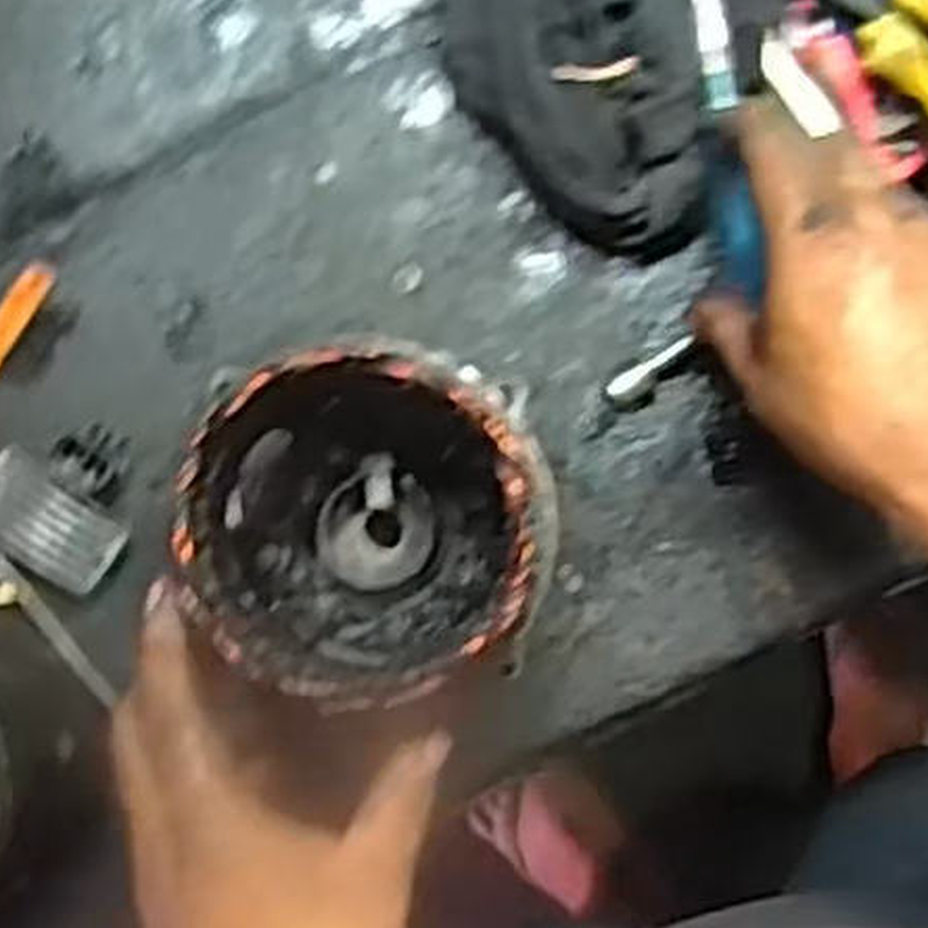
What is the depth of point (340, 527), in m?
0.480
